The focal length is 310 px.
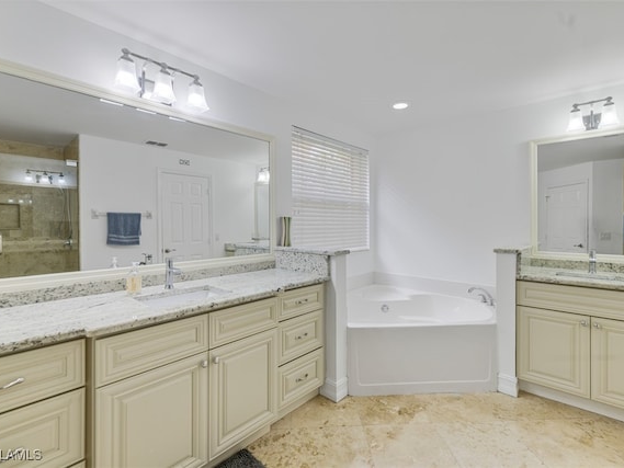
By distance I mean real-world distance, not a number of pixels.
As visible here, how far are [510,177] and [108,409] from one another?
3295 mm

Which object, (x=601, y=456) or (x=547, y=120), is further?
(x=547, y=120)

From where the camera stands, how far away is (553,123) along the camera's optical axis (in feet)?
8.58

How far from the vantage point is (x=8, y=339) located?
1.03m

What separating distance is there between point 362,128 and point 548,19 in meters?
1.97

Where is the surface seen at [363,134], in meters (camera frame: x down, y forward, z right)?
(-1.14, 3.58, 0.59)

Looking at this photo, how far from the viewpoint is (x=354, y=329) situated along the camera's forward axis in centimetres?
230

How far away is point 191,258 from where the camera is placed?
2.11 m

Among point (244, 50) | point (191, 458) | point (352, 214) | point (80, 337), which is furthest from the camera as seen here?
point (352, 214)

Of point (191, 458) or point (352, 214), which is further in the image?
point (352, 214)

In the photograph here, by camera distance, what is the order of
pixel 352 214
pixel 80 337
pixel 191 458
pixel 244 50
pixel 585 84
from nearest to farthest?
pixel 80 337
pixel 191 458
pixel 244 50
pixel 585 84
pixel 352 214

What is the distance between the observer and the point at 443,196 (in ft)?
10.7

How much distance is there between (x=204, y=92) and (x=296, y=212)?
122 cm

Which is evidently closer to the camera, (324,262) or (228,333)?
(228,333)

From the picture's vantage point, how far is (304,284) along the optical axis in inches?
79.5

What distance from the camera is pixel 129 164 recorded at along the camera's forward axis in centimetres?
184

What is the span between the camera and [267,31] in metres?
1.75

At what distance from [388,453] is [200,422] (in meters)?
1.03

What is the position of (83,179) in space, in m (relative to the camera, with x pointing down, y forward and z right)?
(-0.29, 1.66, -1.19)

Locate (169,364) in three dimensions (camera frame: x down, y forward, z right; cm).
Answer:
(57, 139, -62)

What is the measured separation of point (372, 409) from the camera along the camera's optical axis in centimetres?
213

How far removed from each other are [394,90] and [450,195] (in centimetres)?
130

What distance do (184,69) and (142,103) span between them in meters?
0.40
